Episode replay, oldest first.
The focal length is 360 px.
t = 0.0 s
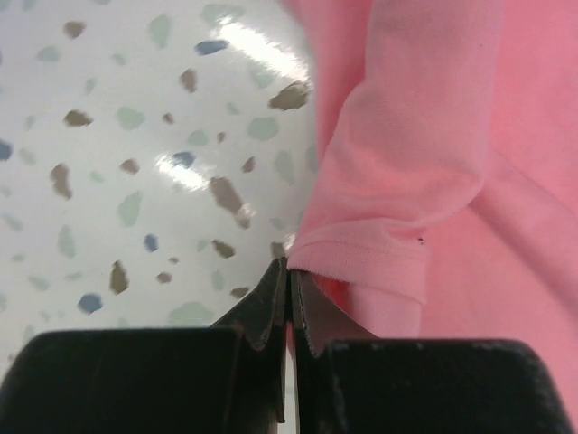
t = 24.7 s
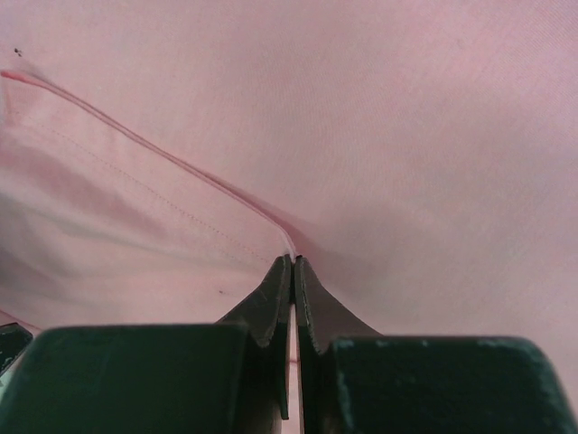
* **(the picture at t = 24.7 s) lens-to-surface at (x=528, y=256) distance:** 14.6 cm
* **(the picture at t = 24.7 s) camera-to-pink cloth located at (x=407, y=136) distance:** 13.7 cm
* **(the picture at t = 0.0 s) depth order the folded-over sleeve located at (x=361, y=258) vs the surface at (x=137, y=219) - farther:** the surface at (x=137, y=219)
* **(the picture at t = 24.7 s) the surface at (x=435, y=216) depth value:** 14.7 cm
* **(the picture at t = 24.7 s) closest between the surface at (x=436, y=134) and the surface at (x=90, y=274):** the surface at (x=436, y=134)
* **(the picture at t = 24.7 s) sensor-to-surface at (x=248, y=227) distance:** 16.4 cm
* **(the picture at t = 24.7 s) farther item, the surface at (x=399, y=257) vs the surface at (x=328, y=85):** the surface at (x=399, y=257)
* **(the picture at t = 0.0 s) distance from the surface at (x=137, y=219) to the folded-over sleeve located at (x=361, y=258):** 12.2 cm
